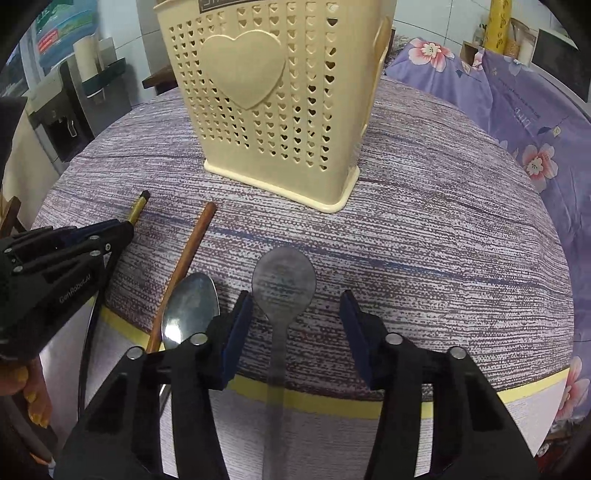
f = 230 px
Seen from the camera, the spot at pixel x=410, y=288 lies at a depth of 12.9 centimetres.
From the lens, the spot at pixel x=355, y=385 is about 10.0 centimetres away.
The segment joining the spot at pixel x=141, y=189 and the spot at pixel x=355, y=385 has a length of 23.8 centimetres.
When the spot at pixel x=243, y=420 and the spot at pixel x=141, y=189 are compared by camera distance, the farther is the spot at pixel x=141, y=189.
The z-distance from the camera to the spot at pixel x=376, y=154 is 20.2 centimetres.
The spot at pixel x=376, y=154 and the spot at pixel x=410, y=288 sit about 13.5 centimetres from each other.
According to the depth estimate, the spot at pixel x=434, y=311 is 12.0 centimetres from the camera.
